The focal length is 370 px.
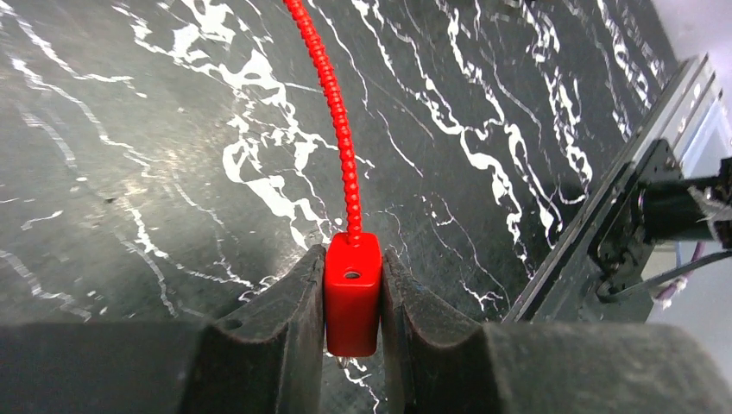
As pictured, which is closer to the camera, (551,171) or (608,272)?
(551,171)

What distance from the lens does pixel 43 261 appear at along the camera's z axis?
0.155 m

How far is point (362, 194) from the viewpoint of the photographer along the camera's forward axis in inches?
9.16

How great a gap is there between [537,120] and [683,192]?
0.163 metres

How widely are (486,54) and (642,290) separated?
10.86 inches

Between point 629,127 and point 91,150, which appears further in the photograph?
point 629,127

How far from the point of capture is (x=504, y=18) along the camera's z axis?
31.3 cm

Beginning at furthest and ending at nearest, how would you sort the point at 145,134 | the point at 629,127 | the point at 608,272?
the point at 629,127 → the point at 608,272 → the point at 145,134

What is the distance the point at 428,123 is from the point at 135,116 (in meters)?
0.179

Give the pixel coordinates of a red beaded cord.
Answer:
(333, 97)

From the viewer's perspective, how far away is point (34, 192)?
156mm

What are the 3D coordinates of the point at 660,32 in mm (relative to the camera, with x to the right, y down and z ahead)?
(374, -221, 457)

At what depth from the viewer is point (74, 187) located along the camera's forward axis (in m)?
0.163

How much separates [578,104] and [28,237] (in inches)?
16.54

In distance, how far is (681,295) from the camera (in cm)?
42.3

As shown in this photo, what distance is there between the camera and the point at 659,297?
0.400m

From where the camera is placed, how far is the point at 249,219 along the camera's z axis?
198 mm

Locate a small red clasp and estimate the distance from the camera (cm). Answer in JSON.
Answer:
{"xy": [352, 304], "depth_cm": 11.5}

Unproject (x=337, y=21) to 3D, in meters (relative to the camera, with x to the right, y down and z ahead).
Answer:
(-0.013, -0.119, 0.234)
